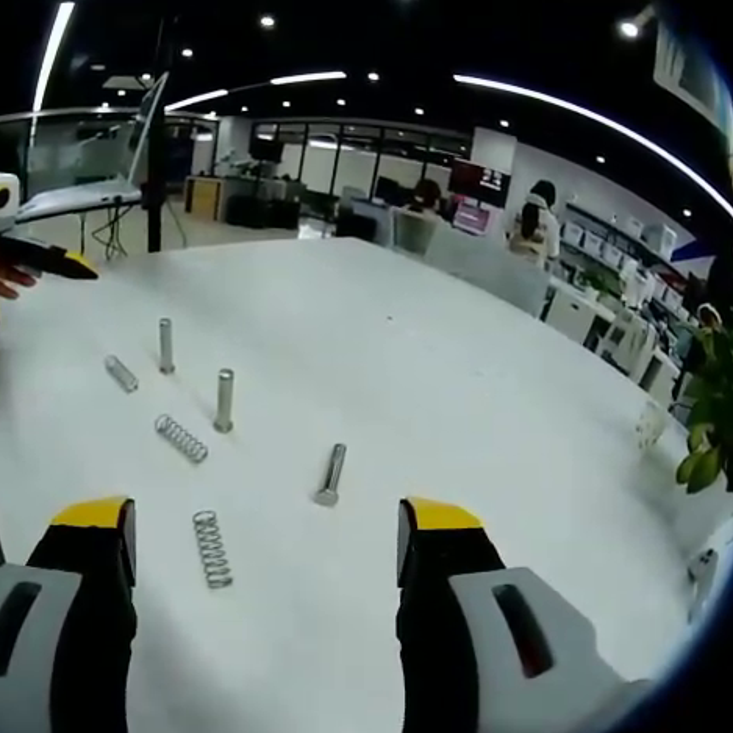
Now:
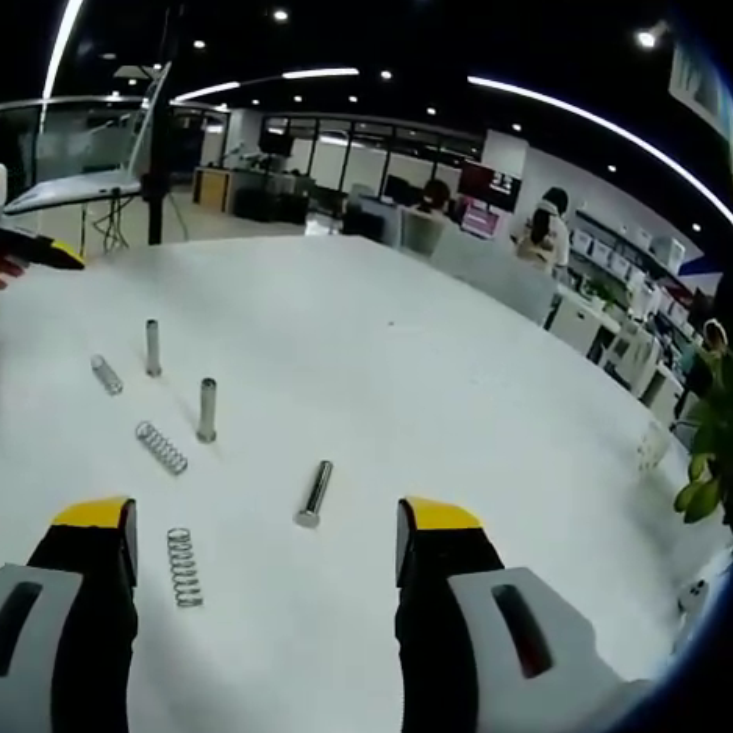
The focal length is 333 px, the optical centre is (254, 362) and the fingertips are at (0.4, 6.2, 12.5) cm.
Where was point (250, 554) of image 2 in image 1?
[273, 533]
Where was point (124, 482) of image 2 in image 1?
[142, 475]
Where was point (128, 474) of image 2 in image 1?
[147, 466]
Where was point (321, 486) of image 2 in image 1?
[336, 467]
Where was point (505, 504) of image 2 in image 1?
[506, 490]
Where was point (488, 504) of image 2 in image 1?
[490, 489]
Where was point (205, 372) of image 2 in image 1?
[221, 365]
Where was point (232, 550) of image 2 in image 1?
[255, 531]
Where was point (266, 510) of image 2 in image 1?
[283, 494]
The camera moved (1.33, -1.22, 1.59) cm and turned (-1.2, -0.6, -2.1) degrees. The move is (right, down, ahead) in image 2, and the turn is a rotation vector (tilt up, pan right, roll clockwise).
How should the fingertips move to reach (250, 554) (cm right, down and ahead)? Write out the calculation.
In image 1: (273, 533)
Lens distortion: too large to triangulate
Estimated depth ≈ 18.8 cm
Right of the camera ≈ -0.2 cm
Down from the camera ≈ 12.2 cm
From the fingertips = (right, down, depth) - fingertips = (-0.2, 12.2, 18.8) - (0.4, 6.2, 12.5) = (-0.6, 6.0, 6.3) cm
Between the fingers? no
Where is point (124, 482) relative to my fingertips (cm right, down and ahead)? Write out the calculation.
In image 1: (142, 475)
Lens distortion: too large to triangulate
Estimated depth ≈ 22.0 cm
Right of the camera ≈ -9.6 cm
Down from the camera ≈ 8.8 cm
From the fingertips = (right, down, depth) - fingertips = (-9.6, 8.8, 22.0) - (0.4, 6.2, 12.5) = (-10.0, 2.6, 9.5) cm
Between the fingers? no
